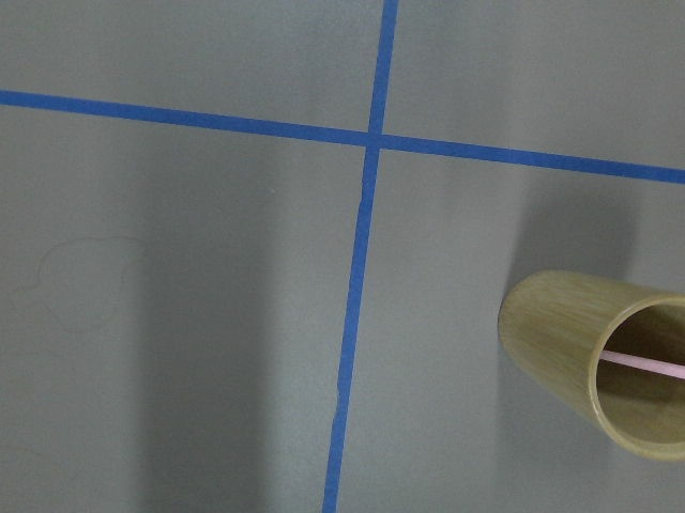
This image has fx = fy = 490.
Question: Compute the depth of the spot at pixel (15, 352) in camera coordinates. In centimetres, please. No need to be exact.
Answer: 36

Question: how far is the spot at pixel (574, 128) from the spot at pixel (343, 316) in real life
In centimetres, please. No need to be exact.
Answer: 21

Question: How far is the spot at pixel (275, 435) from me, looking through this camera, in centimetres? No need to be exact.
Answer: 36

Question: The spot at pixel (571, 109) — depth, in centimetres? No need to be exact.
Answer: 35

